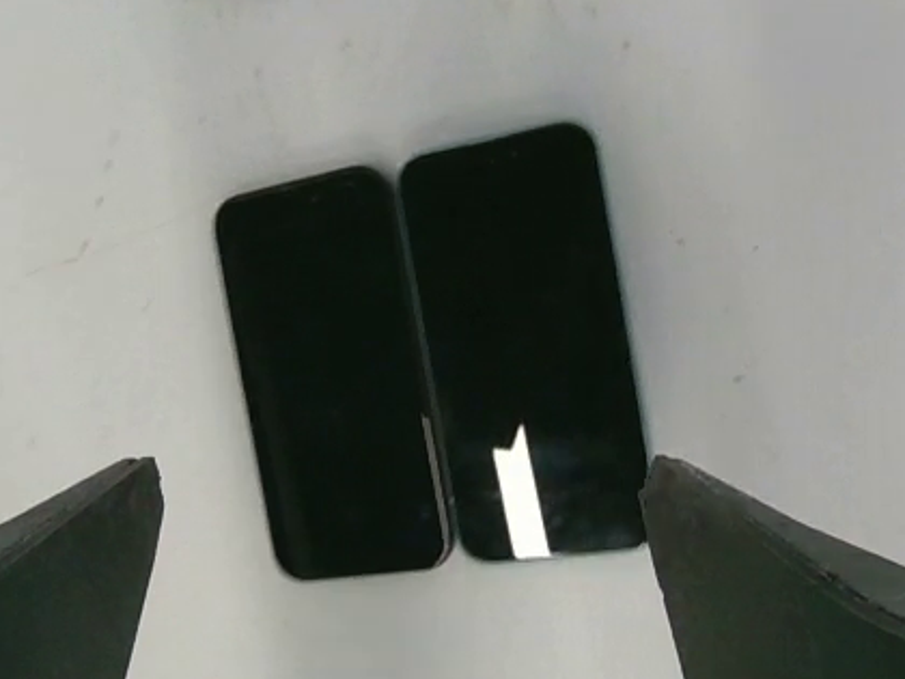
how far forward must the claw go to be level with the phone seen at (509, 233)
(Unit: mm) 137
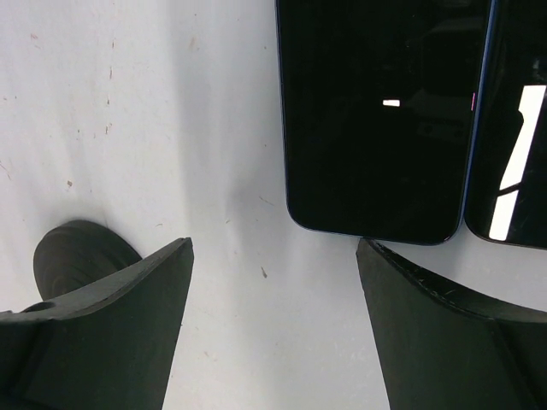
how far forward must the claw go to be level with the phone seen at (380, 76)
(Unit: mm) 30
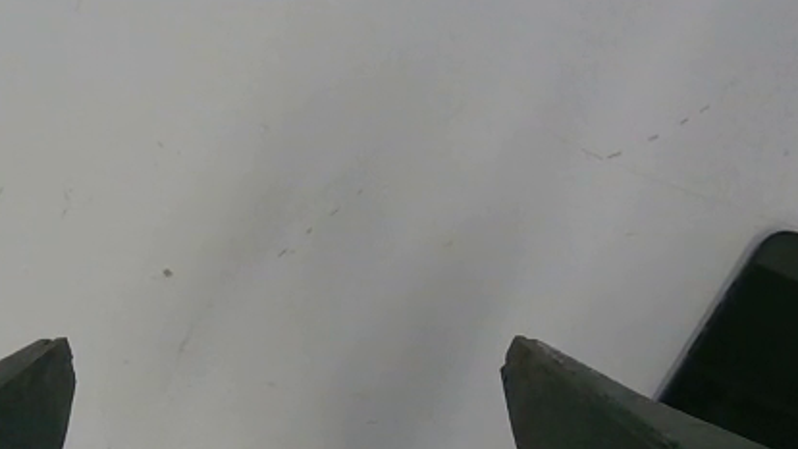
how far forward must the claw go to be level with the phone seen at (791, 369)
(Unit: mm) 74
